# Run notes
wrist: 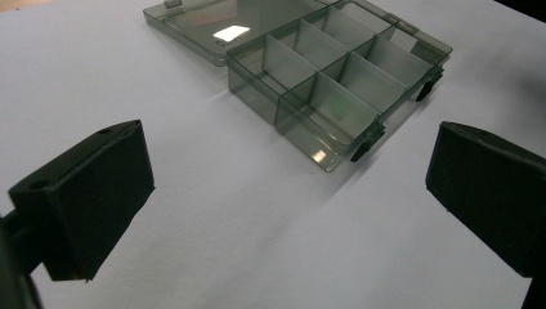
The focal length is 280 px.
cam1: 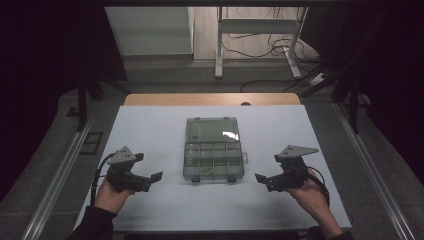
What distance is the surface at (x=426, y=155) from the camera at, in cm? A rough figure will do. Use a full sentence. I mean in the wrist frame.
The distance from the camera to the surface at (x=426, y=155) is 25cm.

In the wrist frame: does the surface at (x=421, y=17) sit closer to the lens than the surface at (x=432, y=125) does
no

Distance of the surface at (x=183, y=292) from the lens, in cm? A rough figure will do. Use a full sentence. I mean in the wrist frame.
The depth of the surface at (x=183, y=292) is 16cm.

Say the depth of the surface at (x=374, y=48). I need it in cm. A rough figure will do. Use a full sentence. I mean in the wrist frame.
The distance between the lens and the surface at (x=374, y=48) is 29cm.

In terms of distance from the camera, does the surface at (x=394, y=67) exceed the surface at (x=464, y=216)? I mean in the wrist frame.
yes

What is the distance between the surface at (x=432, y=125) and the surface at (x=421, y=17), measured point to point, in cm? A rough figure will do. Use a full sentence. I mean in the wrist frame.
The real-world distance between the surface at (x=432, y=125) and the surface at (x=421, y=17) is approximately 22cm.

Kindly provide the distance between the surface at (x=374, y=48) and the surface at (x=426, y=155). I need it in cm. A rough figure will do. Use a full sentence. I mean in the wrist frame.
Between the surface at (x=374, y=48) and the surface at (x=426, y=155), the distance is 12cm.

